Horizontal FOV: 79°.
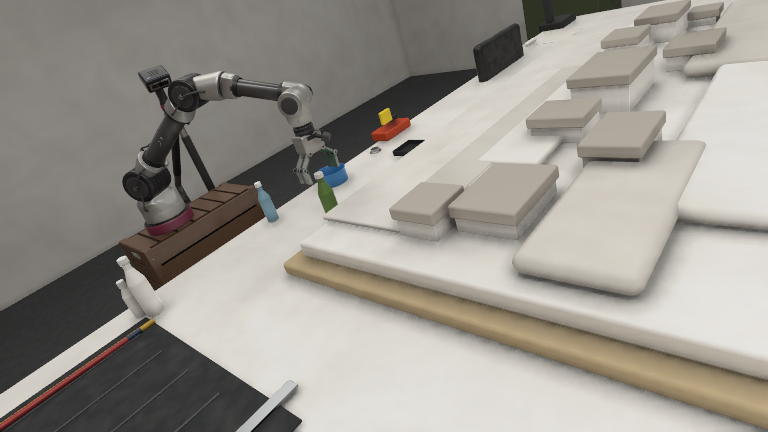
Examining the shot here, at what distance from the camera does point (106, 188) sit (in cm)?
424.2

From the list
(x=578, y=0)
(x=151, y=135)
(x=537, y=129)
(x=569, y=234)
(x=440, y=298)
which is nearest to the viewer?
(x=569, y=234)

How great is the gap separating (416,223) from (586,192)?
389mm

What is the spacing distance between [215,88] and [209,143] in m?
3.720

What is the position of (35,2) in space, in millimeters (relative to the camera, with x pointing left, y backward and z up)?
(2796, -3724, 1713)

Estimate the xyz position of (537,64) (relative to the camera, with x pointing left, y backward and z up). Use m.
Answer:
(-0.728, -2.201, 0.719)

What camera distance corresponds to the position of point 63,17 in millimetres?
3869

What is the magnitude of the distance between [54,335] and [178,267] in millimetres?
2126

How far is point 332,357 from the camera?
1.007 metres

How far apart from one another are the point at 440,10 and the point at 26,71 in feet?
15.382

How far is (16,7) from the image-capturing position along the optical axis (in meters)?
3.641

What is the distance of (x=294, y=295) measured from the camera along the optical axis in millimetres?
1264

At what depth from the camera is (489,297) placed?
92.5 centimetres

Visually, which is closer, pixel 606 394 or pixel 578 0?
pixel 606 394

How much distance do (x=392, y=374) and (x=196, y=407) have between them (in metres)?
0.429

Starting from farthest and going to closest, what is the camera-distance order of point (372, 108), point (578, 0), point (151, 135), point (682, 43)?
point (372, 108), point (151, 135), point (578, 0), point (682, 43)

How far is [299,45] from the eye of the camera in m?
5.600

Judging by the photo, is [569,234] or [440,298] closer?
[569,234]

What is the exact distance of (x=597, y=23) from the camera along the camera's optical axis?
120.49 inches

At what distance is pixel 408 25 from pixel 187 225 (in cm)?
574.0

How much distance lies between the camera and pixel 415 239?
3.803 ft

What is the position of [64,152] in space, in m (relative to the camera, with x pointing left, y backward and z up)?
(2.738, -3.977, 0.544)

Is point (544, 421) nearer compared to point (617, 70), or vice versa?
point (544, 421)
